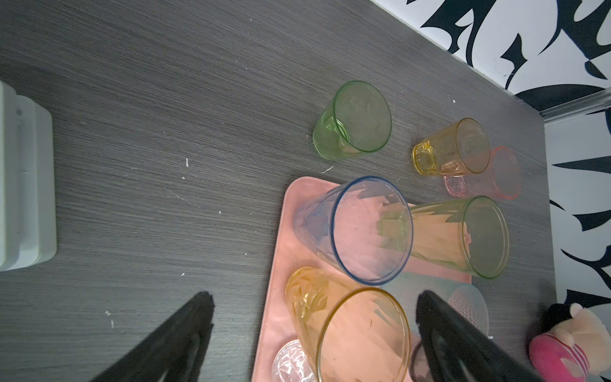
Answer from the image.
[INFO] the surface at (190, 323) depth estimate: 3in
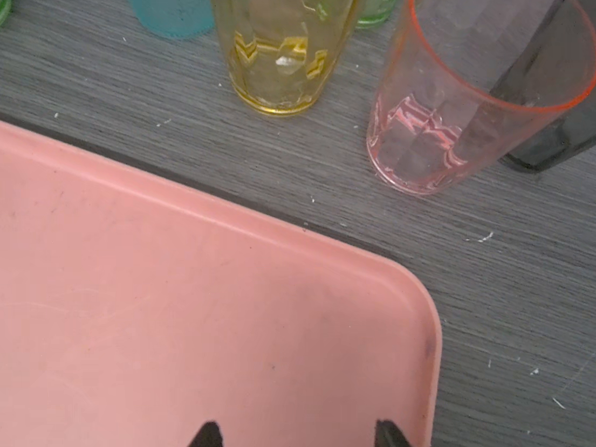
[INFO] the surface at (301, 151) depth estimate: 9in
